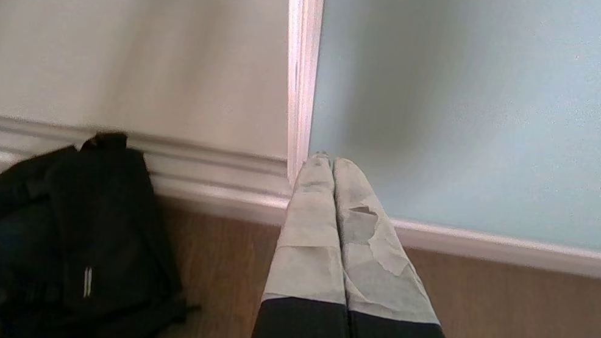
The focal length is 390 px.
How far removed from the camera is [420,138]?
0.44 meters

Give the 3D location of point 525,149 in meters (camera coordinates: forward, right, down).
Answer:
(0.435, 0.249, -0.021)

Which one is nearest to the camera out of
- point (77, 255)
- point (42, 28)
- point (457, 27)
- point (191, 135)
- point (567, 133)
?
point (457, 27)

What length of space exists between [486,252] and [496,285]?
5.7 centimetres

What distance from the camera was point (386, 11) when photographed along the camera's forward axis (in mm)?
331

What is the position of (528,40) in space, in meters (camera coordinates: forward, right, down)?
(0.334, 0.192, -0.107)

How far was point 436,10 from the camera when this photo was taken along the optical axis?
12.74 inches

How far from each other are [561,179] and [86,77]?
79.4 cm

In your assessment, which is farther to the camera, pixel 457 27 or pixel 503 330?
pixel 503 330

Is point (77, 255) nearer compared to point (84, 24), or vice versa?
point (77, 255)

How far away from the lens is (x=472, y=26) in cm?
33.0

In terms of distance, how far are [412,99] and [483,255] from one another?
40.0 centimetres

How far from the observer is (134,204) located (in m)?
0.61

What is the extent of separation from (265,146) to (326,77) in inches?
12.14

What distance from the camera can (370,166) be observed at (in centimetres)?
49.3

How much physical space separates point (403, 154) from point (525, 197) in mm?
185

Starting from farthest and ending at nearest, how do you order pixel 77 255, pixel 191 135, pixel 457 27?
1. pixel 191 135
2. pixel 77 255
3. pixel 457 27

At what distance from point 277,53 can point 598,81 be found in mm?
544

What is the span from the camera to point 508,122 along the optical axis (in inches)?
15.99

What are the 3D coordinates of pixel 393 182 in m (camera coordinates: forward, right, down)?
(0.518, 0.123, 0.019)

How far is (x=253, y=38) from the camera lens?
0.79 meters

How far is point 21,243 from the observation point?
1.895ft

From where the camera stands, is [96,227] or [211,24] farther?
[211,24]
